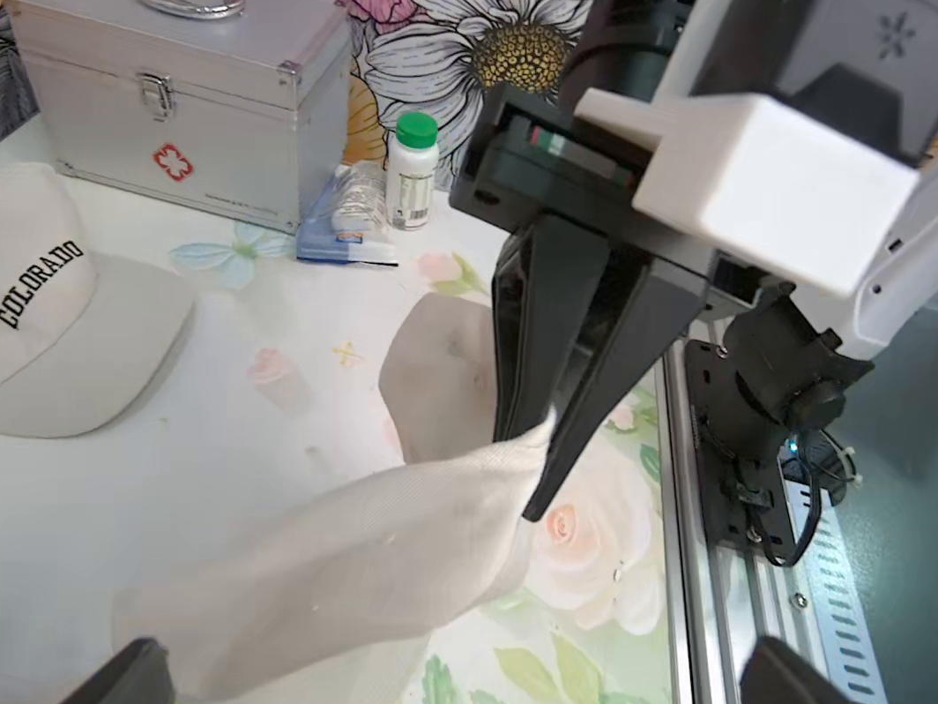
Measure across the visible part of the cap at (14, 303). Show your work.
Actual size ~ 20.1 cm
Edges: (14, 165), (15, 434)
Apparent size = sqrt((15 - 14)**2 + (434 - 165)**2) = 269 px
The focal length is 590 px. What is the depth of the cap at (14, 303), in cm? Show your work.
Distance = focal length * actual size / apparent size = 590 * 20.1 / 269 = 44.1 cm
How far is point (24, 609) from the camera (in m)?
0.361
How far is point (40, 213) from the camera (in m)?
0.473
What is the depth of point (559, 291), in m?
0.163
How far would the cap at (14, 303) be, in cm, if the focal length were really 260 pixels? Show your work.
Distance = focal length * actual size / apparent size = 260 * 20.1 / 269 = 19.4 cm
